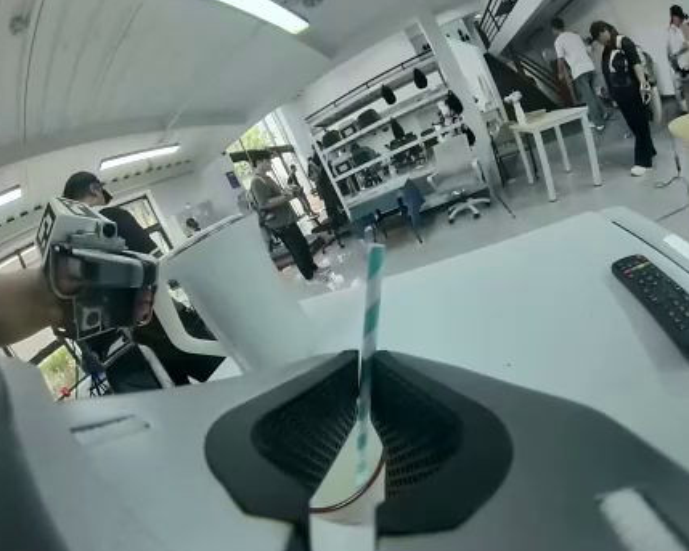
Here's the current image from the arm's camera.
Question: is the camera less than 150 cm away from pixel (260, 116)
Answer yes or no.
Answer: no

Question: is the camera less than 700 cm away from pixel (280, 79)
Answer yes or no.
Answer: yes

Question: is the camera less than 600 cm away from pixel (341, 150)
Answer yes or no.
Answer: yes

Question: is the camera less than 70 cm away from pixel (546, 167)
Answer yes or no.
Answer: no

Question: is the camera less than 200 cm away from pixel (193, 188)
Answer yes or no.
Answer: no

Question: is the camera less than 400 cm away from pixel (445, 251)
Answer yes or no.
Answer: yes

